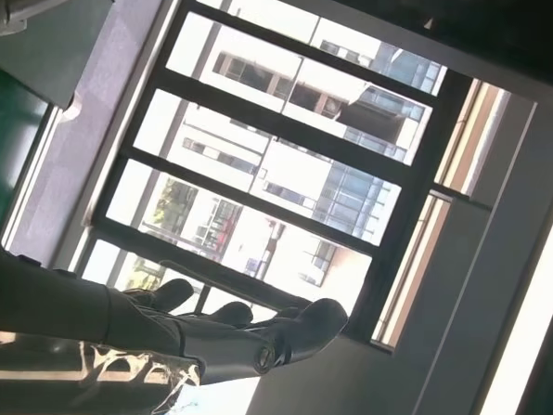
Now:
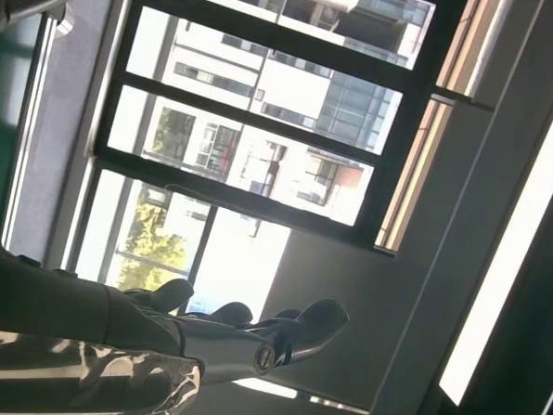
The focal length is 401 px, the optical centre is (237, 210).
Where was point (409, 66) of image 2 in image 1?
[408, 161]
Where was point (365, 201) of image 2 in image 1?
[363, 288]
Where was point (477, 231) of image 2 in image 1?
[478, 332]
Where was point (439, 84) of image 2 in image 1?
[436, 180]
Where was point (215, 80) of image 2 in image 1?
[220, 156]
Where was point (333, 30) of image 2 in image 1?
[336, 118]
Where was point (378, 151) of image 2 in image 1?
[376, 240]
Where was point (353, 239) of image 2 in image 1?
[349, 330]
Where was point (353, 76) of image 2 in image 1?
[352, 167]
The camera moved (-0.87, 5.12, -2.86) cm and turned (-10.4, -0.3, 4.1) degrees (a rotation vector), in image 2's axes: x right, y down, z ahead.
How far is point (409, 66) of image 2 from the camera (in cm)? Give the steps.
In image 1: (408, 161)
Lens distortion: small
With the camera's turn undone = (408, 161) rotated by (10.4, 0.3, -4.1) degrees = (411, 71)
Parallax in y = 71 - 66 = 5 px, too small to triangulate
Depth ≈ 235.2 cm
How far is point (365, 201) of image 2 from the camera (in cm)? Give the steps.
In image 1: (363, 288)
Lens distortion: small
With the camera's turn undone = (363, 288) rotated by (10.4, 0.3, -4.1) degrees = (366, 205)
Parallax in y = 205 - 201 = 4 px, too small to triangulate
Depth ≈ 248.9 cm
